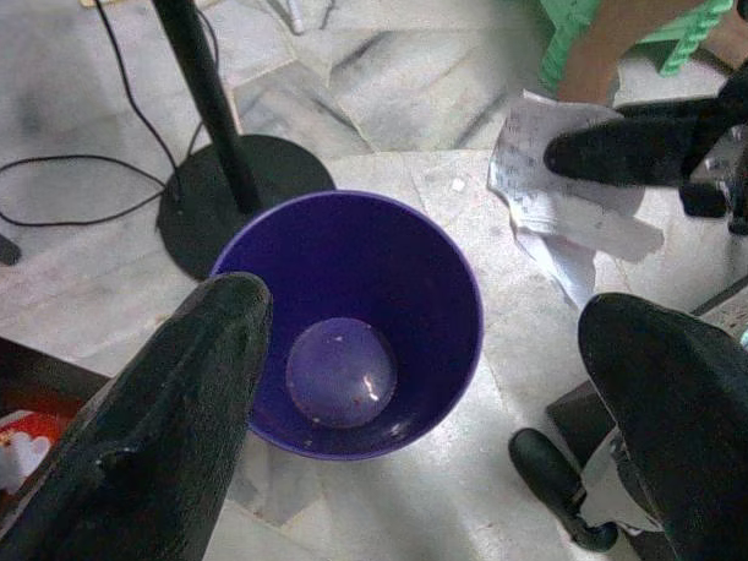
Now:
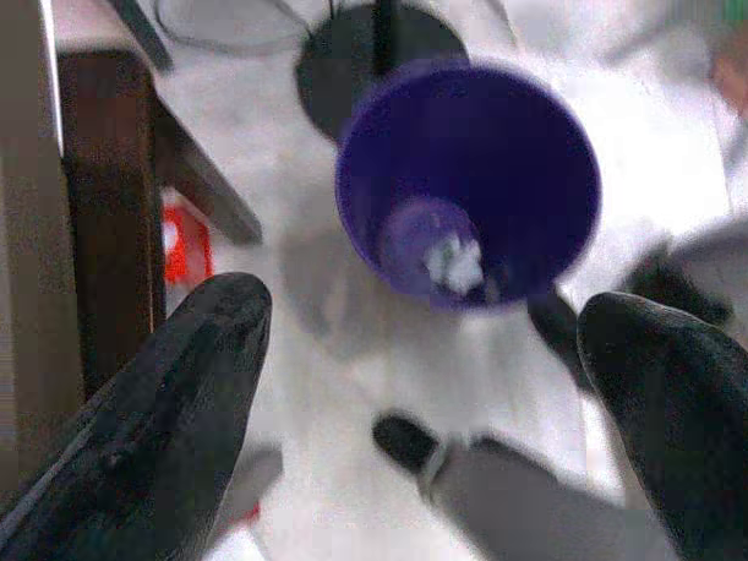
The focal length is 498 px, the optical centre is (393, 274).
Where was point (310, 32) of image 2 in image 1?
[165, 187]
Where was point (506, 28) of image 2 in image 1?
[357, 137]
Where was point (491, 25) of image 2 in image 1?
[342, 137]
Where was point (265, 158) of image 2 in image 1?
[142, 323]
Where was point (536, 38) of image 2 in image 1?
[388, 139]
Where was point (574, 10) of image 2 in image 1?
[415, 107]
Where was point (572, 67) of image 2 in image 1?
[428, 157]
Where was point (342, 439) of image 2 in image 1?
out of view
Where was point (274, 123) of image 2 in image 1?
[147, 284]
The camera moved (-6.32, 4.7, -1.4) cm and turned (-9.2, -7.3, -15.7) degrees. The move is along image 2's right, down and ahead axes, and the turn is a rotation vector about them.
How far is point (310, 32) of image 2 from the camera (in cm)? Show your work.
Match in image 1: (165, 187)
Lens distortion: small
Corrected for the turn = (165, 187) rotated by (9.2, 7.3, 15.7) degrees = (270, 57)
Shift in x = 270 - 310 = -40 px
Pixels from centre = 270 - 393 = -123 px
Depth = (focal length · move right - pixels from centre · move ahead) / shift = (498 · (-6.32) - (-123) · (-1.4)) / (-40) = (-3147.36 - 172.2) / (-40) = -3319.56 / (-40) = 83.0 cm
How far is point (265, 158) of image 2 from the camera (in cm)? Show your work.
Match in image 1: (142, 323)
Lens distortion: small
Corrected for the turn = (142, 323) rotated by (9.2, 7.3, 15.7) degrees = (222, 185)
Shift in x = 222 - 265 = -43 px
Pixels from centre = 222 - 393 = -171 px
Depth = (focal length · move right - pixels from centre · move ahead) / shift = (498 · (-6.32) - (-171) · (-1.4)) / (-43) = (-3147.36 - 239.4) / (-43) = -3386.76 / (-43) = 78.8 cm
